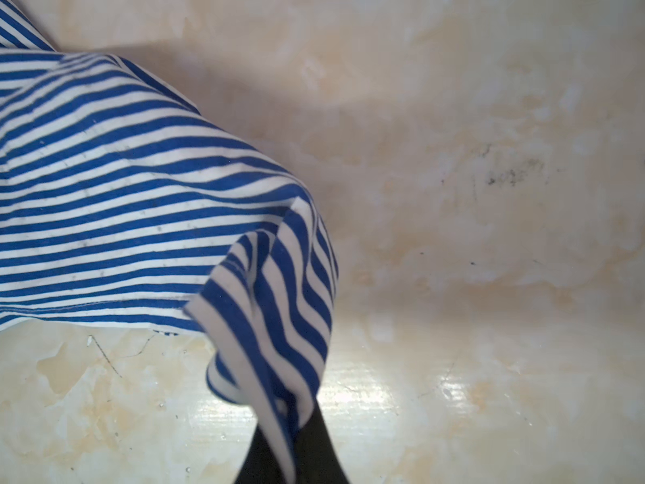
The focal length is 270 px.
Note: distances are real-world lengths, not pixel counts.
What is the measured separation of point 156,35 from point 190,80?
0.04m

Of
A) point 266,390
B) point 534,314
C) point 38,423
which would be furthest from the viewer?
point 38,423

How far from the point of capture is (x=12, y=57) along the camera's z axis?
0.15 m

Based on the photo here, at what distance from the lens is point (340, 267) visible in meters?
0.16

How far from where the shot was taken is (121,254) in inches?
6.13

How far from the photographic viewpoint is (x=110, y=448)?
6.59 inches

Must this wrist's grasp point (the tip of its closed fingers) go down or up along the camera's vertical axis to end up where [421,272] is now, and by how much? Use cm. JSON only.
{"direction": "up", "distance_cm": 3.2}

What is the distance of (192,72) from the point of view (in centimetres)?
16.1

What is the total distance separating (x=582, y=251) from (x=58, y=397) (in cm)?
32.2

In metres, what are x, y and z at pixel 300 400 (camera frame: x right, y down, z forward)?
(-0.007, 0.042, 0.079)

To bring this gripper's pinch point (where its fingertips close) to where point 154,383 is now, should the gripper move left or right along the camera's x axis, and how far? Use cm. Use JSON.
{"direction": "left", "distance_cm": 9.5}

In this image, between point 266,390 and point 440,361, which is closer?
point 266,390

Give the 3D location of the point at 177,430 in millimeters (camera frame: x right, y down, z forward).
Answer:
(-91, 110, 164)

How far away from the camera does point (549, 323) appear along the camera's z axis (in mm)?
148

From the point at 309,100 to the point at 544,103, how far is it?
0.12m

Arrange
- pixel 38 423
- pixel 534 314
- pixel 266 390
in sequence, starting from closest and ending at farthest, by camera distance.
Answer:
1. pixel 266 390
2. pixel 534 314
3. pixel 38 423

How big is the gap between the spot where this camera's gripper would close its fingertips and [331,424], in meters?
0.08

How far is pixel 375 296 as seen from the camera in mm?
154

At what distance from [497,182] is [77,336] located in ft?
0.89

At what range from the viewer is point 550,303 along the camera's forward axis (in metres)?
0.15

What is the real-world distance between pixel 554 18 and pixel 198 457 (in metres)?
0.30

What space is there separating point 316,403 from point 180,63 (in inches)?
7.66

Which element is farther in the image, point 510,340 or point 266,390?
point 510,340

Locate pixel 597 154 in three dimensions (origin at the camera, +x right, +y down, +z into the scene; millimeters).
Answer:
(131, -40, 146)

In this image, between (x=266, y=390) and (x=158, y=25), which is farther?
(x=158, y=25)

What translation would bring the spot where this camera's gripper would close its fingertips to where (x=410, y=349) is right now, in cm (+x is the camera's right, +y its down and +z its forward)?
(5.8, 0.6, 5.8)

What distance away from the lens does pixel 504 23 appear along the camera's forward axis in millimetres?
149
